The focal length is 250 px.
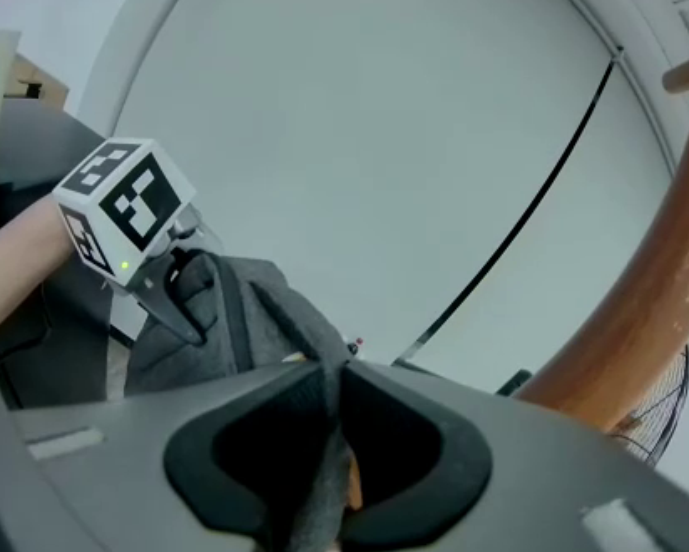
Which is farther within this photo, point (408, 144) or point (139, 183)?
point (408, 144)

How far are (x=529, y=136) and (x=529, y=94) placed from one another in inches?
7.01

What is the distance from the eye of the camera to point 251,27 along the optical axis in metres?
0.616

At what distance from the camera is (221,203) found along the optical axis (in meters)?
0.933

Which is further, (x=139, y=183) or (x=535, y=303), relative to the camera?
(x=535, y=303)

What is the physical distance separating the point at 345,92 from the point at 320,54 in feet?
0.567

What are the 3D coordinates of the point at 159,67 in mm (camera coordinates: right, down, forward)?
(-752, -808, 653)

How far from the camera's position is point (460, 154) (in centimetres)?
85.9

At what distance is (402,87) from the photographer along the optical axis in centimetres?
74.3

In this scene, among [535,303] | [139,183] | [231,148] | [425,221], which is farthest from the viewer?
[535,303]

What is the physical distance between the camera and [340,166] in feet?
2.875

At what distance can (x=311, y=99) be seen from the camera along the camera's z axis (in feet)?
2.493

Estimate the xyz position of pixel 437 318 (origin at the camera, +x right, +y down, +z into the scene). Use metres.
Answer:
(0.454, 0.216, 1.210)

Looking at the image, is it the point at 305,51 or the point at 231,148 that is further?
the point at 231,148

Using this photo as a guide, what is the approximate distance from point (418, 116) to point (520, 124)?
457 millimetres

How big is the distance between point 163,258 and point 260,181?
0.819 m

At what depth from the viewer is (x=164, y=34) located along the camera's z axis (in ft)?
1.917

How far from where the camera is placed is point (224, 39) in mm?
629

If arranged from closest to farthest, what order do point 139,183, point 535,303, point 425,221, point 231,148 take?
point 139,183
point 231,148
point 425,221
point 535,303

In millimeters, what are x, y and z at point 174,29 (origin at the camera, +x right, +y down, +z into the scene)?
(-680, -946, 581)

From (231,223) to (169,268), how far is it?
34.77 inches

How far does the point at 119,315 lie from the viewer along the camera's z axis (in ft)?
4.124

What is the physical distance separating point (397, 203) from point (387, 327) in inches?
23.59
